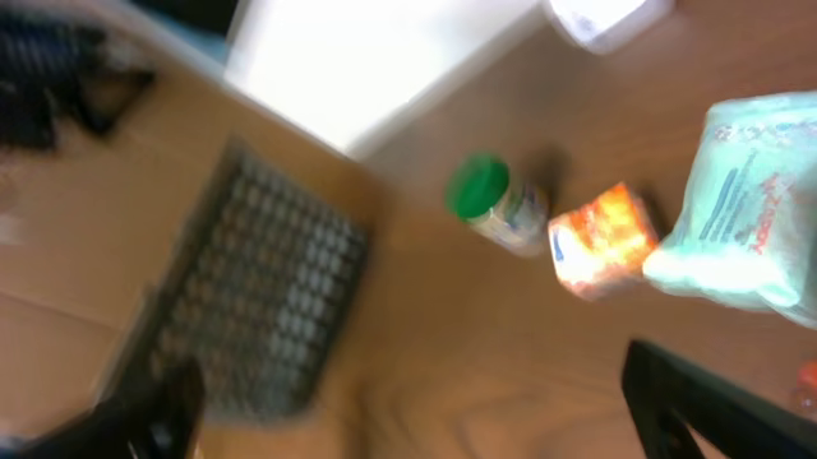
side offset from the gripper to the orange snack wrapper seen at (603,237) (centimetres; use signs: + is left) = -14.1
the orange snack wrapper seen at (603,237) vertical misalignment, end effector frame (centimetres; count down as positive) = 5.8
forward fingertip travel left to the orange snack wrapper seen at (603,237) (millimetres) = 195
